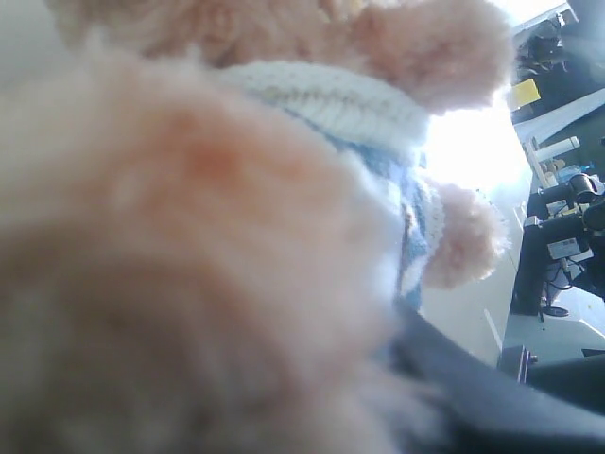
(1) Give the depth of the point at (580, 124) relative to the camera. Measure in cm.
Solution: approximately 263.6cm
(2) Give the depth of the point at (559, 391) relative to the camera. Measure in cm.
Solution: approximately 47.2cm
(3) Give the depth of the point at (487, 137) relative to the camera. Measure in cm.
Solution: approximately 111.6cm
